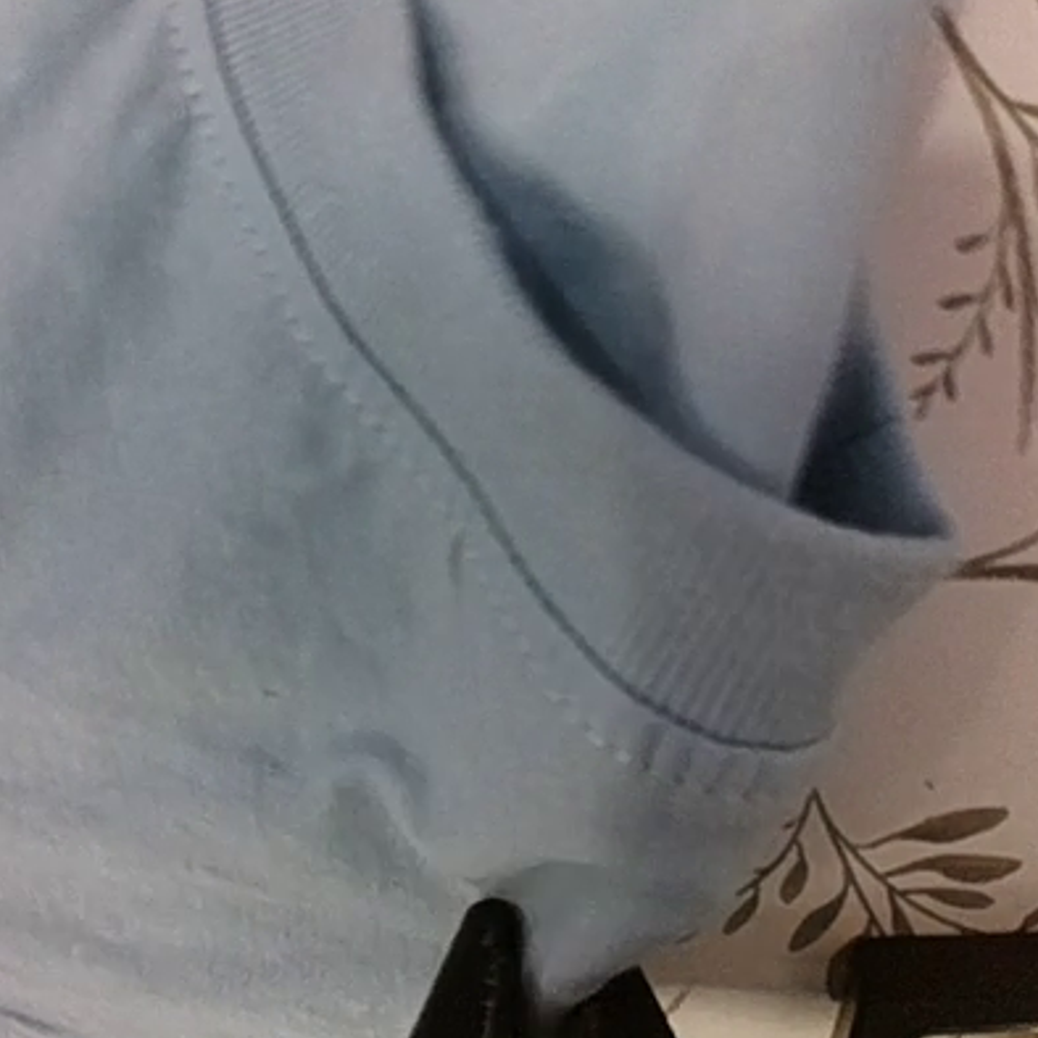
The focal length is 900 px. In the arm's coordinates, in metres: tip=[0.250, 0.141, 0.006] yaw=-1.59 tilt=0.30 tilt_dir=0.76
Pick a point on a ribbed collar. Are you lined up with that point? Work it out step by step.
Ribbed collar: pixel (731, 607)
Going straight down, the gripper lands at: (538, 931)
Error right in the picture ~ 0.019 m
Error up in the picture ~ 0.042 m
Picture right, in the arm's axes = (cos(yaw), sin(yaw)) = (cos(-1.59), sin(-1.59)) = (-0.019, -1.000)
Picture up, in the arm's axes = (-sin(yaw), cos(yaw)) = (1.000, -0.019)
Move = error right * picture right + error up * picture up = 0.019 * (-0.019, -1.000) + 0.042 * (1.000, -0.019) = (0.042, -0.020) m
Goal = tip + move = (0.250, 0.141) + (0.042, -0.020) = (0.292, 0.121) m
Length of the move = sqrt(0.042**2 + (-0.020)**2) = 0.047 m
Lined up (within 0.02 m)? 0.047 >= 0.02, so no
